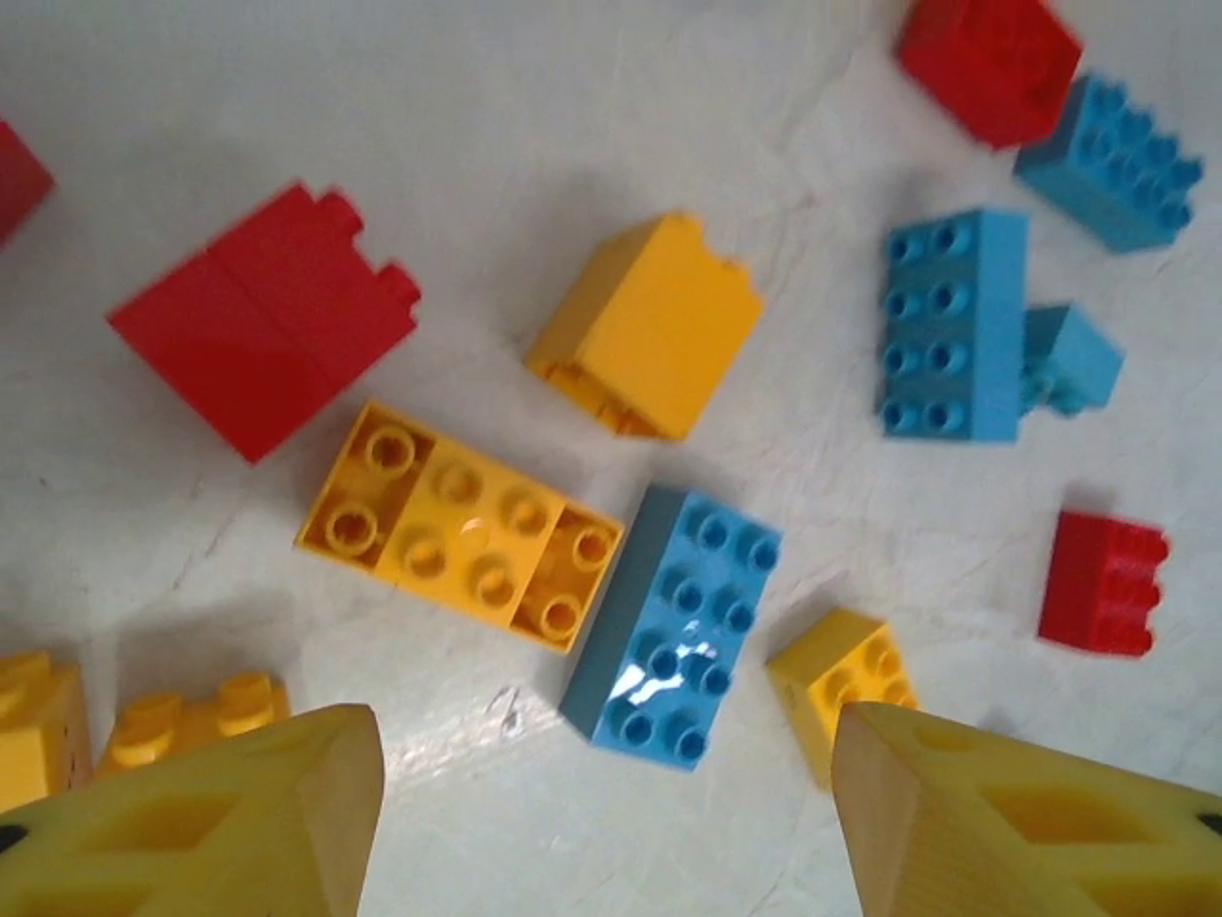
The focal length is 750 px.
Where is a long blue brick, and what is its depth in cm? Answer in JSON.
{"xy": [957, 277], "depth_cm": 20.3}
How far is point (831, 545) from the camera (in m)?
0.223
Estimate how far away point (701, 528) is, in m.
0.174
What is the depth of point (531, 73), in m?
0.173
